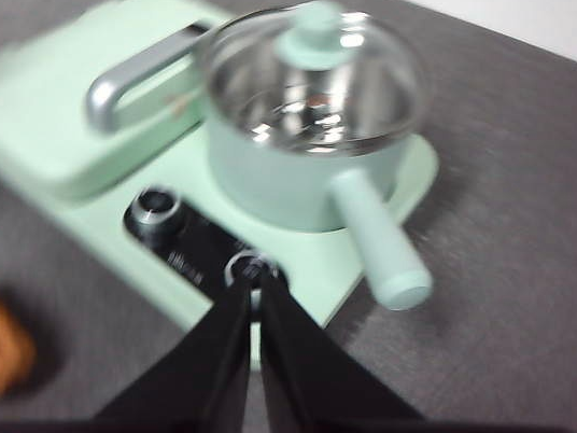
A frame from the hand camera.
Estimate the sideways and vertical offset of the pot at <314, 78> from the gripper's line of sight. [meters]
0.046 right / 0.007 up
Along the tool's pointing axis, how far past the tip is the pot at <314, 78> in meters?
0.258
